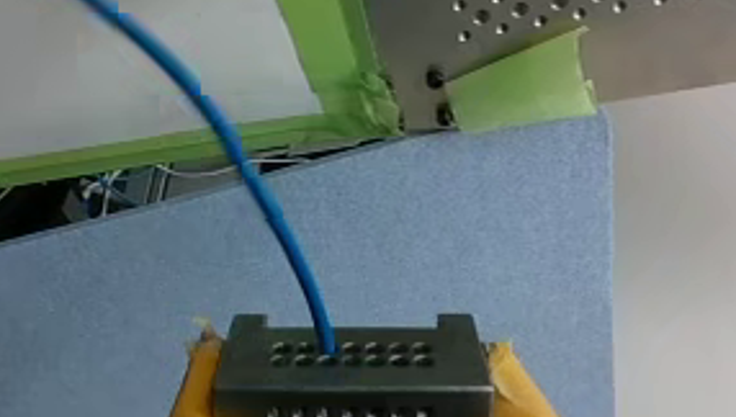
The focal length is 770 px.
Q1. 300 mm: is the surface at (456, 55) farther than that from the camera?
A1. Yes

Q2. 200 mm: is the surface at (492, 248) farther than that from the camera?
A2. Yes

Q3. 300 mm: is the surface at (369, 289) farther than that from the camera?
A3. Yes

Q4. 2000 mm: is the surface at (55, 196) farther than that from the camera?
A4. No

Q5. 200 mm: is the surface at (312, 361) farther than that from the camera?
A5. No

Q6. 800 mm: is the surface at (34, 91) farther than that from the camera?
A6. No

